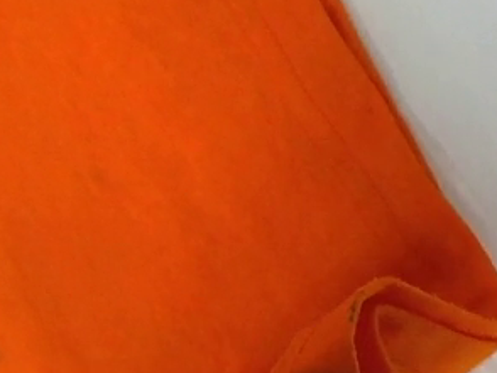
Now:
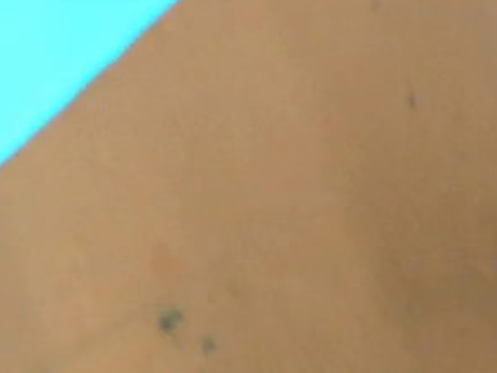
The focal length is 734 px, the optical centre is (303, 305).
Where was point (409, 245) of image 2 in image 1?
[157, 286]
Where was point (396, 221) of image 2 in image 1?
[137, 262]
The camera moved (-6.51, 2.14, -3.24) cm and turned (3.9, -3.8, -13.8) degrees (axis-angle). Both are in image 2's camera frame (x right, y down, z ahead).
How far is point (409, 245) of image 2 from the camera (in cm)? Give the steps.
In image 1: (157, 286)
Lens distortion: small
Corrected for the turn = (157, 286) rotated by (-3.9, 3.8, 13.8) degrees = (209, 307)
Disparity in x = 209 - 409 = -200 px
Pixels from centre = 209 - 303 = -94 px
Depth = (focal length * move right - pixels from centre * move ahead) / disparity = (734 * (-6.51) - (-94) * (-3.24)) / (-200) = (-4778.34 - 304.56) / (-200) = -5082.9 / (-200) = 25.4 cm
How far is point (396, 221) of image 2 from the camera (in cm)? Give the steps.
In image 1: (137, 262)
Lens distortion: small
Corrected for the turn = (137, 262) rotated by (-3.9, 3.8, 13.8) degrees = (196, 280)
Disparity in x = 196 - 396 = -200 px
Pixels from centre = 196 - 303 = -107 px
Depth = (focal length * move right - pixels from centre * move ahead) / disparity = (734 * (-6.51) - (-107) * (-3.24)) / (-200) = (-4778.34 - 346.68) / (-200) = -5125.02 / (-200) = 25.6 cm
